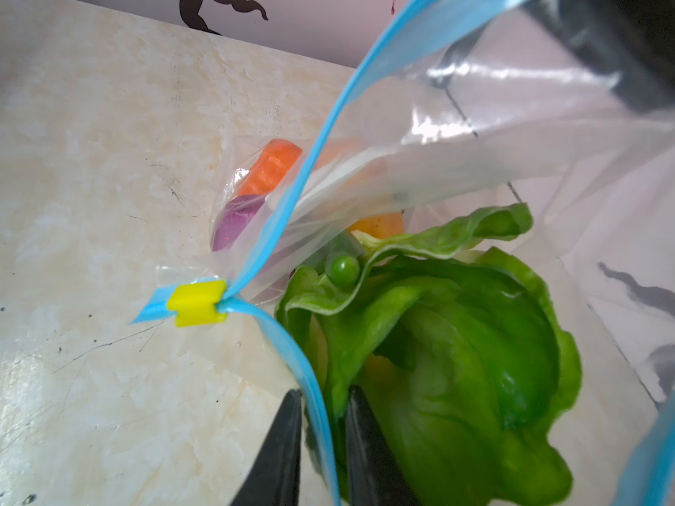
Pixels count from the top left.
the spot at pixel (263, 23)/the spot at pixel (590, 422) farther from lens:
The spot at pixel (263, 23)
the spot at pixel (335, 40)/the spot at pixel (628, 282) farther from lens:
The spot at pixel (335, 40)
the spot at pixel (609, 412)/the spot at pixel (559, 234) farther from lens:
The spot at pixel (559, 234)
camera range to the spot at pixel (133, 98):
11.4 in
